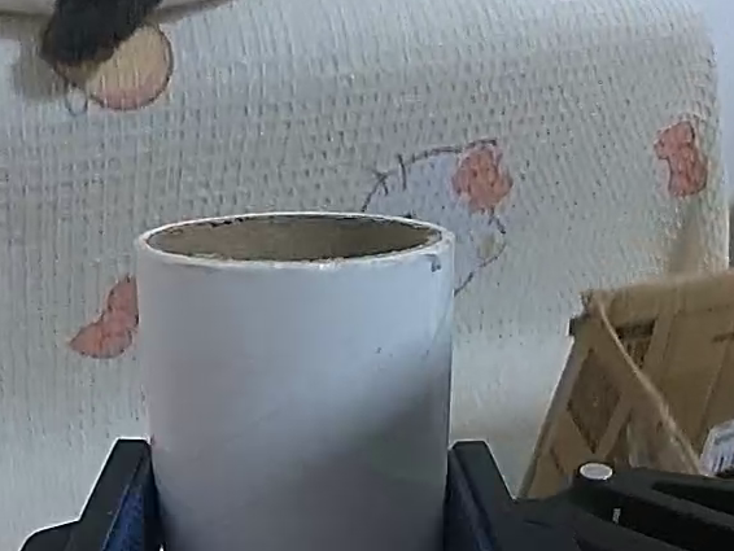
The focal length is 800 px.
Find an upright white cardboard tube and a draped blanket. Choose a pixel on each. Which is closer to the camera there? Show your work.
Upright white cardboard tube: pixel (297, 434), depth ≈ 9.3 cm
Draped blanket: pixel (330, 123), depth ≈ 42.0 cm
Comparison: 9.3 < 42.0
Closer to the camera: upright white cardboard tube
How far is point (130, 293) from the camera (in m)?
0.434
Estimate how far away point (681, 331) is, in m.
0.320
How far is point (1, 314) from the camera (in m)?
0.408
